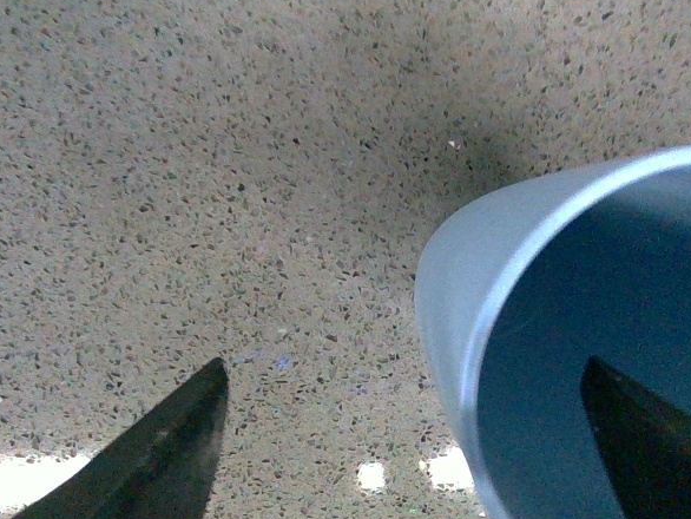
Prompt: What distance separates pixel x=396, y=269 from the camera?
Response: Maybe 6.8 inches.

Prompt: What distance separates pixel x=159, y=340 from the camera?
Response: Maybe 6.7 inches.

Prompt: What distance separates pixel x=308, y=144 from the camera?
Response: Maybe 6.7 inches.

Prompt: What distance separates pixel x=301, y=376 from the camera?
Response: Maybe 6.8 inches.

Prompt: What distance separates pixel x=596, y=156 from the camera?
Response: Maybe 6.8 inches.

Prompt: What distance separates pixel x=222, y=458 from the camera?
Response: Maybe 6.9 inches.

